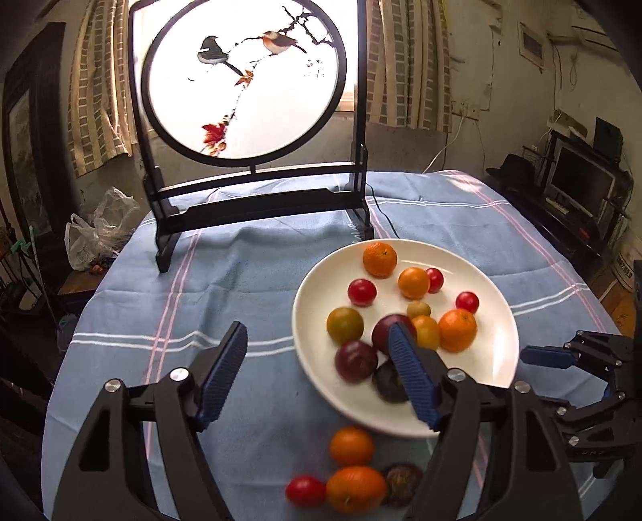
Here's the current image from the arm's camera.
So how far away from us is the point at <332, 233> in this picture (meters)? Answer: 0.409 meters
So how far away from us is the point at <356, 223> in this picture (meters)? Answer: 0.417 meters
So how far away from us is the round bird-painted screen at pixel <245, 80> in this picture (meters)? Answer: 0.261 meters
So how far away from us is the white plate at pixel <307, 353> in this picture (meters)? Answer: 0.207 meters
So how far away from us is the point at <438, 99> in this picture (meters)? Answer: 0.730 meters
